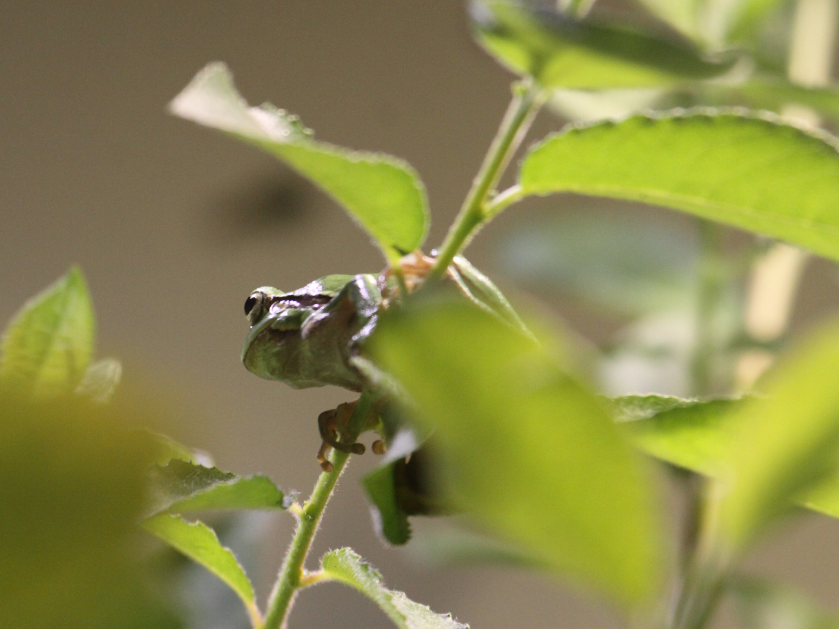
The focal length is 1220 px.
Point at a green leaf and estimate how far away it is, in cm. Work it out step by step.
Position in the image: (525, 445)
Endpoints: (404, 313), (655, 590)
Size in the image = √((655 - 404)² + (590 - 313)²) = 374 px
Real size ≈ 3.4 cm
Distance from the camera = focal length · real size / size in the image = 1220 · 3.4 / 374 = 11.1 cm
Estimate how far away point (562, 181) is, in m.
0.165
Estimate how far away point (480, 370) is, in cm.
11.1
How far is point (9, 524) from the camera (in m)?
0.141
